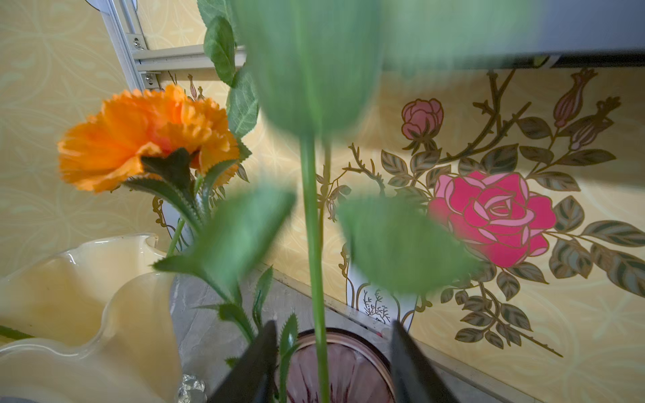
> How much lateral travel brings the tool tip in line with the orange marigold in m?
left: 0.078
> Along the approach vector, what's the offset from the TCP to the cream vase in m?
0.106
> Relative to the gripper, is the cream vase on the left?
yes
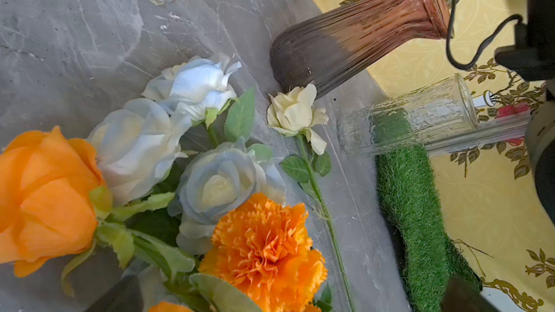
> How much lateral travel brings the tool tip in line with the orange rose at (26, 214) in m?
left: 0.121
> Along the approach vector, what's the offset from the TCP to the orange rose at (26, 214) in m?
0.046
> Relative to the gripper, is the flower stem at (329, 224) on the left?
no
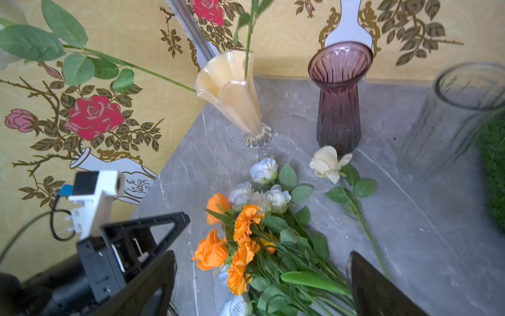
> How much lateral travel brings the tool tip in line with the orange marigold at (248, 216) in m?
left: 0.020
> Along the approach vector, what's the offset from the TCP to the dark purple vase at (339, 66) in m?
0.298
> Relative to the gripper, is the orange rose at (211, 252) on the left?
yes
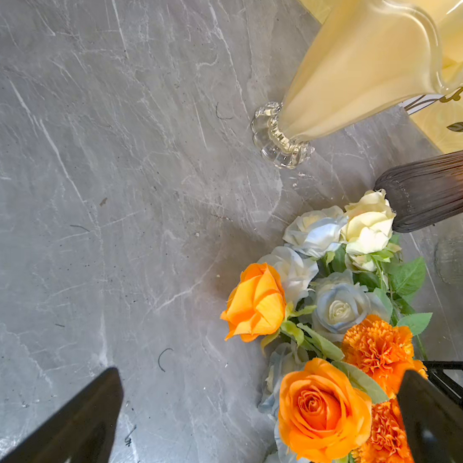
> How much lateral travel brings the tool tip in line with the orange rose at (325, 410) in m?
right: 0.055
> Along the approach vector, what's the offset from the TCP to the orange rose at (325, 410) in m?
0.074
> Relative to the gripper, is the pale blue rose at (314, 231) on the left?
no
